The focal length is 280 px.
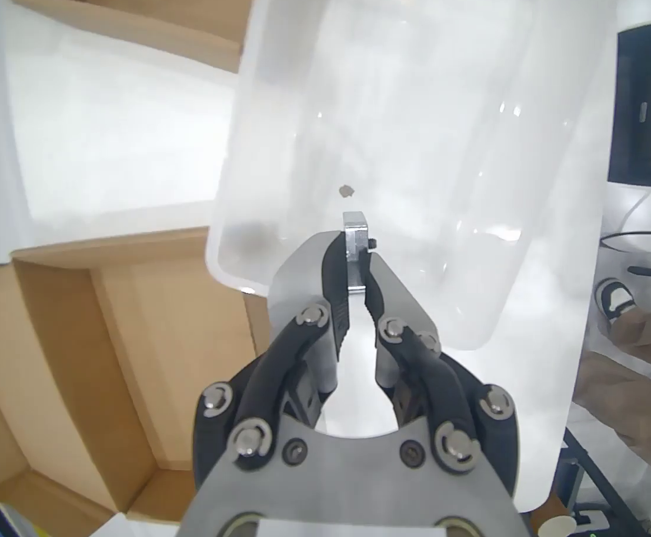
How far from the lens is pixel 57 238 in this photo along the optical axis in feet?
1.010

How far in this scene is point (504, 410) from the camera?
2.73 inches

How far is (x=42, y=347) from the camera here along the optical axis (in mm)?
274

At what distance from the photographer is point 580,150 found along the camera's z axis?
217mm

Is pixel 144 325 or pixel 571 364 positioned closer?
pixel 571 364

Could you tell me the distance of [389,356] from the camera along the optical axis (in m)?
0.086

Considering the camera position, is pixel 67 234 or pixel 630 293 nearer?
pixel 67 234

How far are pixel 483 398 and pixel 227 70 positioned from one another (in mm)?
297

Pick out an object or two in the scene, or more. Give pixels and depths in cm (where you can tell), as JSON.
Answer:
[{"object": "clear bin", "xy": [227, 180]}, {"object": "small metal block", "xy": [354, 233], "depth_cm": 13.2}]

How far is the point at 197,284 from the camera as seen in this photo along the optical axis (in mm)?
305

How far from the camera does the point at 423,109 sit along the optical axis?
233mm

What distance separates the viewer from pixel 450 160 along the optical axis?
24.1 centimetres

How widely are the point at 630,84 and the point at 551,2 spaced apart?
39.4cm

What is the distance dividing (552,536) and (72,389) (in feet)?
2.675

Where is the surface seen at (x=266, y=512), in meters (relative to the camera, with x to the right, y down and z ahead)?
(-0.011, 0.047, 0.054)

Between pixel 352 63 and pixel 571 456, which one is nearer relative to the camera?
pixel 352 63

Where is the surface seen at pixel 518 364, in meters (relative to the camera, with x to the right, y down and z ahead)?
(0.203, 0.102, 0.284)

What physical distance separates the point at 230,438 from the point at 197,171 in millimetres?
264
